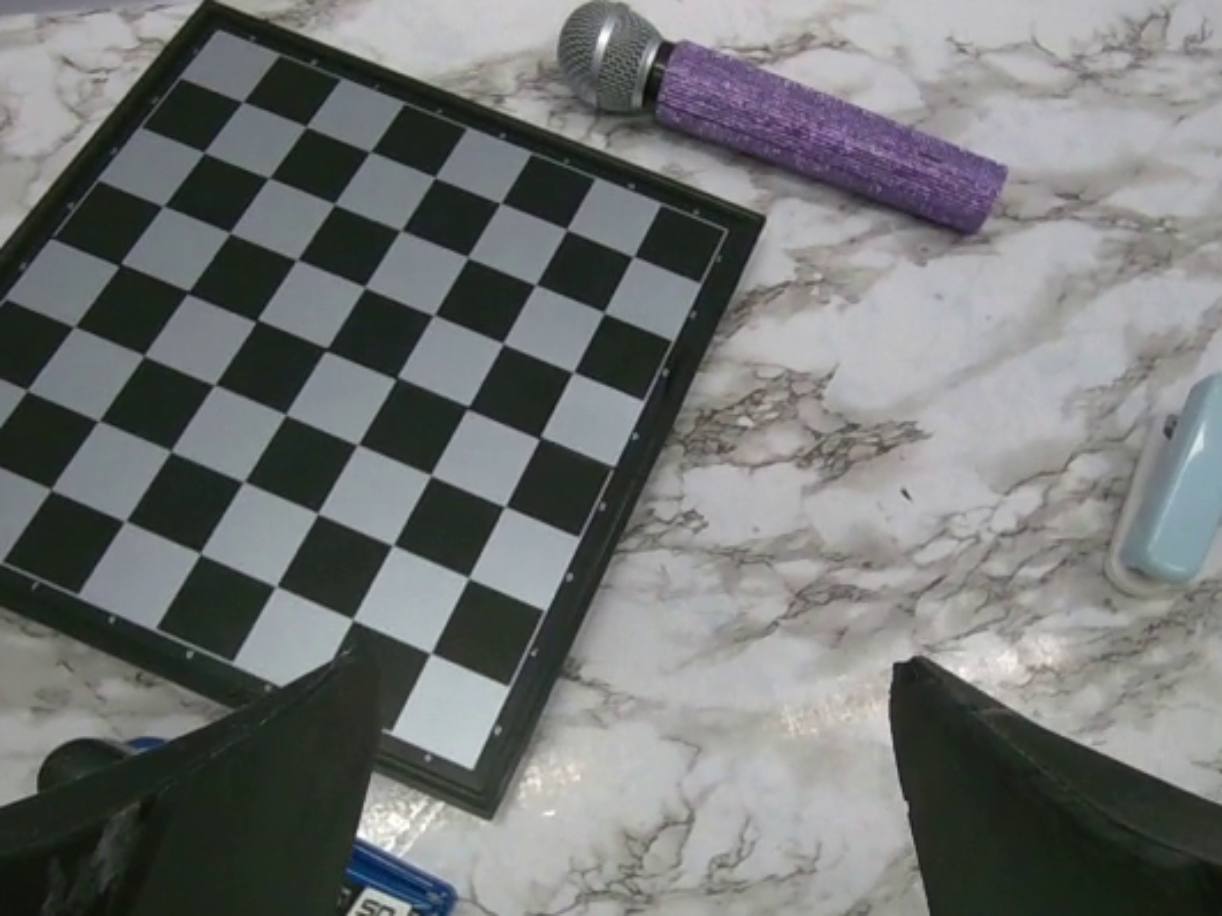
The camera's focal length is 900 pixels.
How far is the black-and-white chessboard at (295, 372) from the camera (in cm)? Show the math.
Physical size ~ 31.4 cm
Opposite edges: (8, 246), (623, 517)
Size in the image = sqrt((623 - 8)**2 + (517 - 246)**2) = 672 px
Depth = focal length * physical size / size in the image = 900 * 31.4 / 672 = 42.1 cm
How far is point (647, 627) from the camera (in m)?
0.405
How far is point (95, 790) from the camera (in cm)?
9.1
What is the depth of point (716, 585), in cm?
41.4
